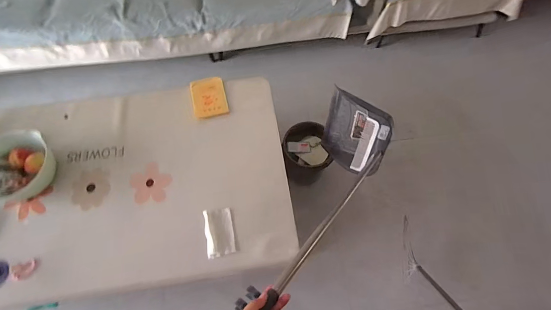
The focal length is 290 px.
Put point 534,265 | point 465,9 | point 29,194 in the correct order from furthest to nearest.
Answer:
1. point 465,9
2. point 534,265
3. point 29,194

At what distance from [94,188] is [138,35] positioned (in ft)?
2.851

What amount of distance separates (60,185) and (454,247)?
163.5 centimetres

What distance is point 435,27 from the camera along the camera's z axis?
65.26 inches

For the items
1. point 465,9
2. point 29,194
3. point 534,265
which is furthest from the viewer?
point 465,9

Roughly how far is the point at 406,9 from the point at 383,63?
1.041 feet

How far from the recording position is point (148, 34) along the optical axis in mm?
1499

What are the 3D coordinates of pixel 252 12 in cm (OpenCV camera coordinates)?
(-12.0, -74.0, 152.2)

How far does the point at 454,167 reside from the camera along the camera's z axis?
1364mm

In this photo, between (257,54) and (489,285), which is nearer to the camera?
(489,285)

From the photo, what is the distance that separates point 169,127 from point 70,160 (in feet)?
1.223

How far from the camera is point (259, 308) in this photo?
0.506 metres

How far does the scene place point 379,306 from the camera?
1324mm

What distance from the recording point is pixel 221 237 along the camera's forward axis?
0.960m

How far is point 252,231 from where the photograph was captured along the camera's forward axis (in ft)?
3.173

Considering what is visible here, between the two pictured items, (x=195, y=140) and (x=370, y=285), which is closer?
(x=195, y=140)

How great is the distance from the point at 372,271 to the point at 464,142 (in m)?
0.734

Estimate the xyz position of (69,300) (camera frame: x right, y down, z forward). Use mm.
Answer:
(-807, 573, 1155)

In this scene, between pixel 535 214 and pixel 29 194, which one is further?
pixel 535 214

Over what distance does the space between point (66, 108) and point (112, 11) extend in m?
0.544

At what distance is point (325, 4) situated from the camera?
149.5 cm

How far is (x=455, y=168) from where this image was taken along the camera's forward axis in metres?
1.362

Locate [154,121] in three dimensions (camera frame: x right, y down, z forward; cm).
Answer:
(-47.5, -13.2, 115.9)
